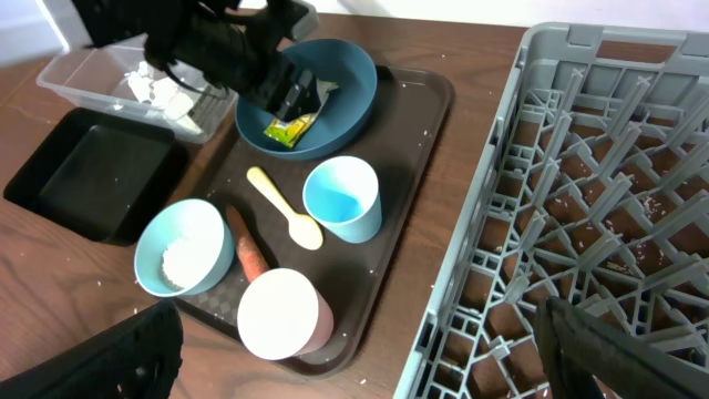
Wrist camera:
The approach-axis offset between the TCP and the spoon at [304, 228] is 30.8 centimeters.
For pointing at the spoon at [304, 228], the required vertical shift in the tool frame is down.
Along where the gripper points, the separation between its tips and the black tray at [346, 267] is 26.5 centimeters.
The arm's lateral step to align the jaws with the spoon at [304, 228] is 5.9 centimeters left.
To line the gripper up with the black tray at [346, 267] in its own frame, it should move 0.7 centimeters left and 16.9 centimeters down.
